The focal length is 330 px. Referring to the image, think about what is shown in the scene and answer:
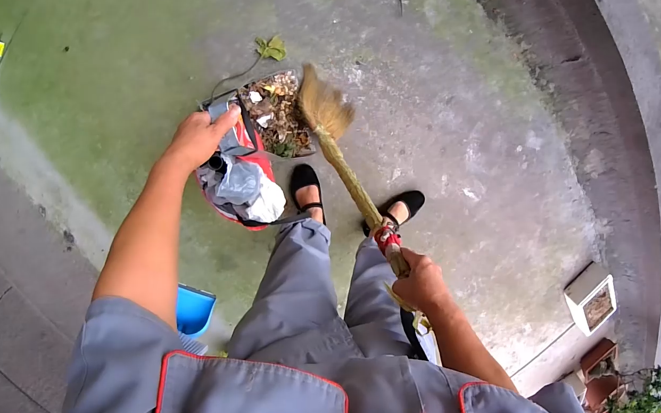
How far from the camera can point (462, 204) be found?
1.111 metres

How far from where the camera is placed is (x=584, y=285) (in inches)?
47.96

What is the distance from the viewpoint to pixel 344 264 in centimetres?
114.4

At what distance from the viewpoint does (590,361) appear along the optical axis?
157.7 cm

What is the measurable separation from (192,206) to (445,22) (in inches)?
41.36

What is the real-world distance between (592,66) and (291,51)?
3.207ft

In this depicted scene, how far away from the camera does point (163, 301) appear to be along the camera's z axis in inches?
10.03

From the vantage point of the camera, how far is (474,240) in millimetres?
1166

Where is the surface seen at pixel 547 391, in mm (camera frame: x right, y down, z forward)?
(221, 180, 237)

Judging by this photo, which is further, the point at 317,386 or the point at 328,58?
the point at 328,58

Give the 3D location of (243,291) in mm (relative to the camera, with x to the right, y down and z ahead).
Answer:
(-329, 313, 1173)

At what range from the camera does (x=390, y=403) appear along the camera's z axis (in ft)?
0.633

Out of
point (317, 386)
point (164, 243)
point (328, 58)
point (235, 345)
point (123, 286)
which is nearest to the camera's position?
point (317, 386)

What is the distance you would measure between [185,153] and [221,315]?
38.13 inches

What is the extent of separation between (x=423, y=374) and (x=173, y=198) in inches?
11.77

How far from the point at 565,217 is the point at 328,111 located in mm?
1103

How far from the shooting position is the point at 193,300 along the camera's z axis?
1.138m

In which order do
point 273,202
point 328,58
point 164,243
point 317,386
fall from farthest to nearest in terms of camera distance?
point 328,58 > point 273,202 > point 164,243 > point 317,386

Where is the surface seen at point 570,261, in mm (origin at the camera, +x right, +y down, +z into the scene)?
(1138, 220, 1234)

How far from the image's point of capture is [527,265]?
1.237 m

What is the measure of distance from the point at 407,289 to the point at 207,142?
34.5cm

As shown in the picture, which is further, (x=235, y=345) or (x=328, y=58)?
(x=328, y=58)
